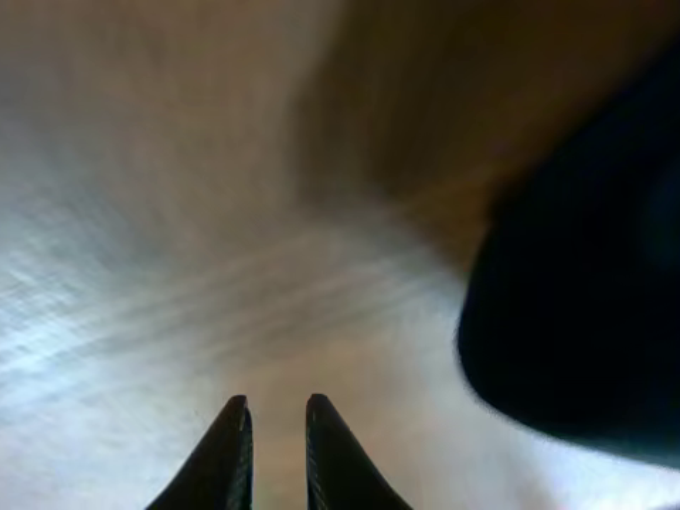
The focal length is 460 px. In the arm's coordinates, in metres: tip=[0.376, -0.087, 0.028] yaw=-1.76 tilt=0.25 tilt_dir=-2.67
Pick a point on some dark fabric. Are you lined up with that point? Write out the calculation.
Dark fabric: pixel (619, 333)
Spot straight below the gripper: (259, 297)
Offset right in the image ≈ 0.084 m
Offset up in the image ≈ 0.005 m, after correcting for the viewing angle (in raw pixels, the point is below the landing spot)
Image right, in the arm's axes = (cos(yaw), sin(yaw)) = (cos(-1.76), sin(-1.76)) = (-0.188, -0.982)
Image up, in the arm's axes = (-sin(yaw), cos(yaw)) = (0.982, -0.188)
Move = offset right × image right + offset up × image up = 0.084 × (-0.188, -0.982) + 0.005 × (0.982, -0.188) = (-0.011, -0.083) m
New position = tip + move = (0.376, -0.087) + (-0.011, -0.083) = (0.365, -0.170) m
Length of the move = √((-0.011)² + (-0.083)²) = 0.084 m
Lined up (within 0.02 m)? 0.084 ≥ 0.02, so no
